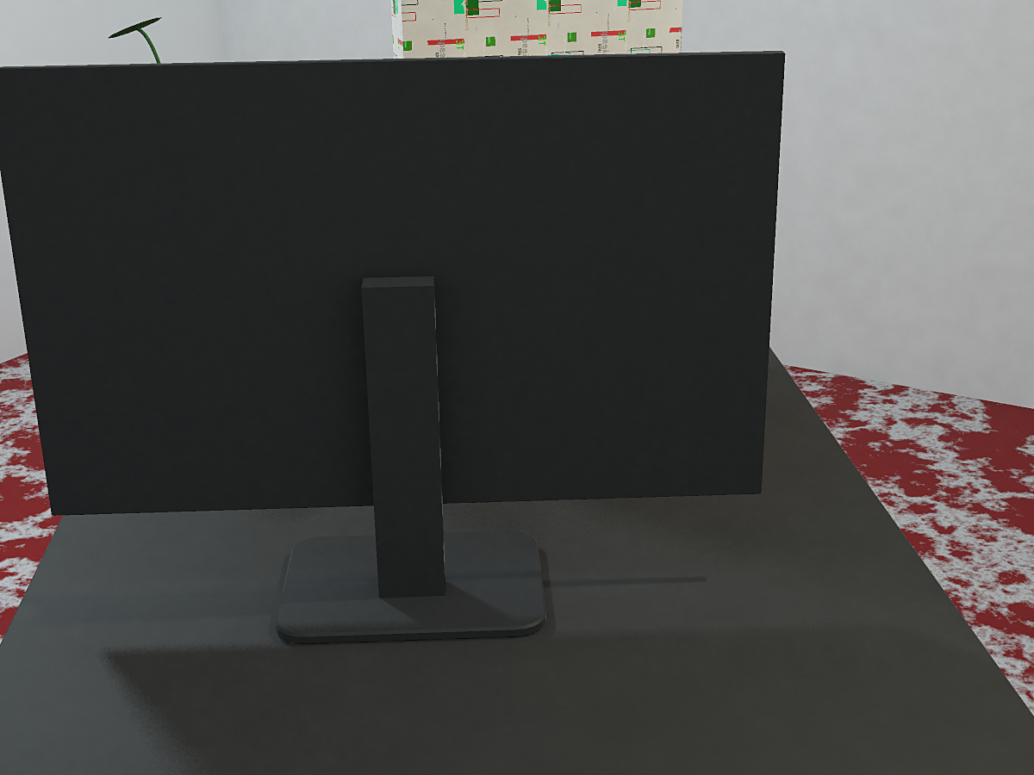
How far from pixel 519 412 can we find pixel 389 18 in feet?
12.07

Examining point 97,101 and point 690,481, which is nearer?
point 97,101

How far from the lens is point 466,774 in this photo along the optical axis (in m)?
0.98

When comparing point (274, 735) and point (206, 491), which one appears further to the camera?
point (206, 491)

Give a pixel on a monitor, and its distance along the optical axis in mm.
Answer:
(396, 302), 1092 mm

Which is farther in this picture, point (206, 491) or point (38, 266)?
point (206, 491)

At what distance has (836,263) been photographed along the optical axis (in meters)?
4.10

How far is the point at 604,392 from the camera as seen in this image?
3.790 feet

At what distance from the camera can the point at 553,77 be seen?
106.1 centimetres

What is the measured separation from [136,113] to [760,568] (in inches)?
25.19

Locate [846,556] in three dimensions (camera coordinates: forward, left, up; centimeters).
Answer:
(126.2, -29.1, -15.0)

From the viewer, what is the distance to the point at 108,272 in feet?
3.61

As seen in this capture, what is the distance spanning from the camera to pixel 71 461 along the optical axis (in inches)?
45.60

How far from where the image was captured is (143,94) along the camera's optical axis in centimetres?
105.3

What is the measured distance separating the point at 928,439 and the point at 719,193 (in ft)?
9.29

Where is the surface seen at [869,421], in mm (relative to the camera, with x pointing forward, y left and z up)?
(3877, -959, -93)

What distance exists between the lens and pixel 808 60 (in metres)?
3.95

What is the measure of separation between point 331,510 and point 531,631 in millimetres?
298
